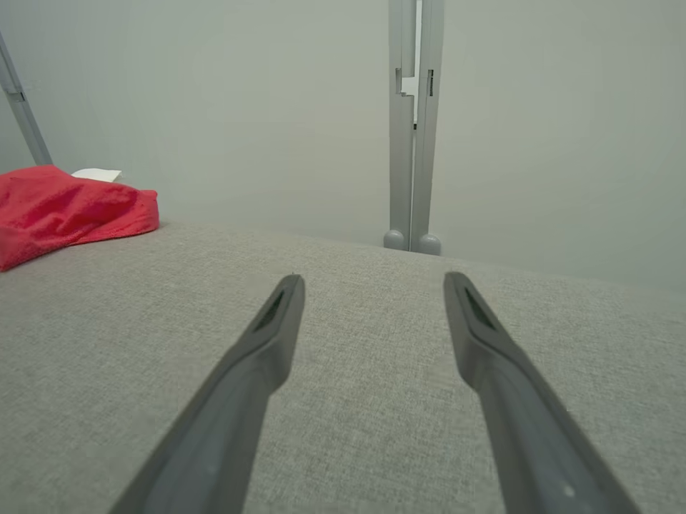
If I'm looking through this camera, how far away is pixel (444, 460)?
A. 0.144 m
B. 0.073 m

A.

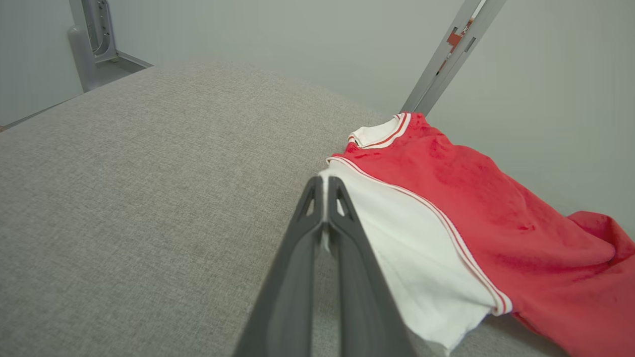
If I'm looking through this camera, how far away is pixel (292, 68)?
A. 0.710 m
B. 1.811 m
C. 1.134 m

A.

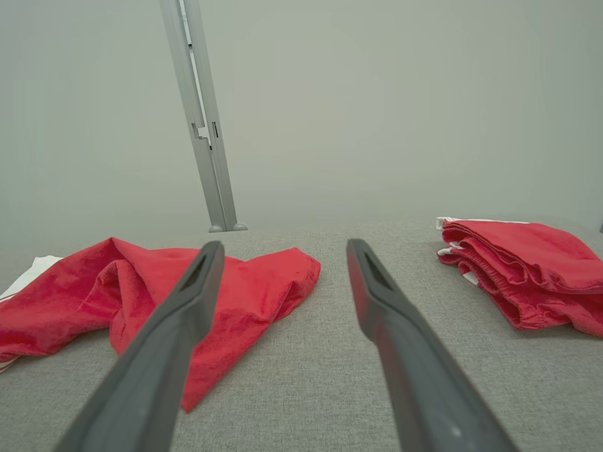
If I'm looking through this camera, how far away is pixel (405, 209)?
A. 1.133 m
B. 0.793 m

B.

